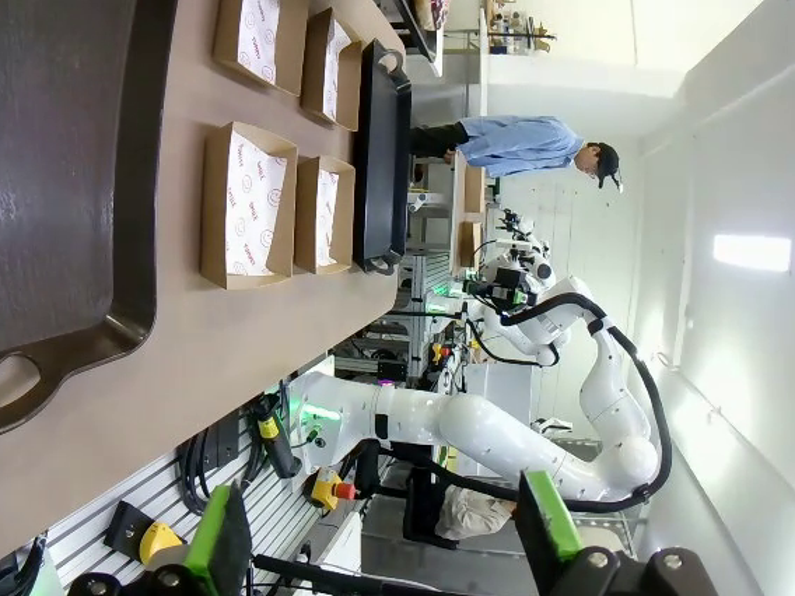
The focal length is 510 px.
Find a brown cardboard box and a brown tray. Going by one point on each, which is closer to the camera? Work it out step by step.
Brown cardboard box: pixel (345, 258), depth ~ 74.2 cm
Brown tray: pixel (62, 52), depth ~ 22.8 cm
Depths: 22.8 < 74.2
Closer to the camera: brown tray
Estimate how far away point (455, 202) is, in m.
2.50
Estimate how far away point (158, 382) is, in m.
0.37
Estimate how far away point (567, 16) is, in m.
4.24
